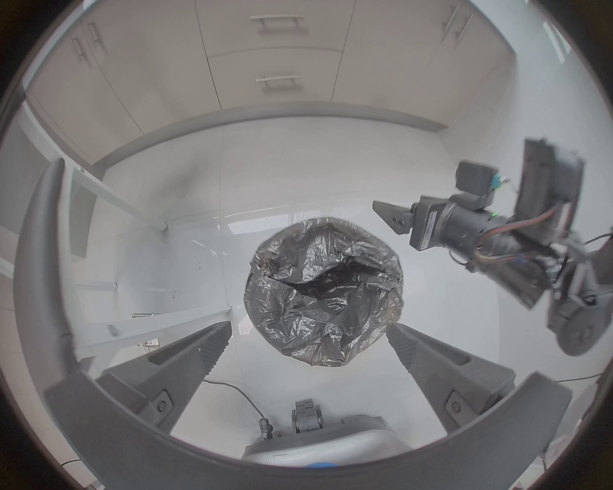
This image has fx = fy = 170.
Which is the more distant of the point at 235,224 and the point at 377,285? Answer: the point at 235,224
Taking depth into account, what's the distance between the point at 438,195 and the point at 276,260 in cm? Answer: 83.6 cm
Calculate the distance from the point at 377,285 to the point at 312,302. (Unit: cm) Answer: 11.6 cm
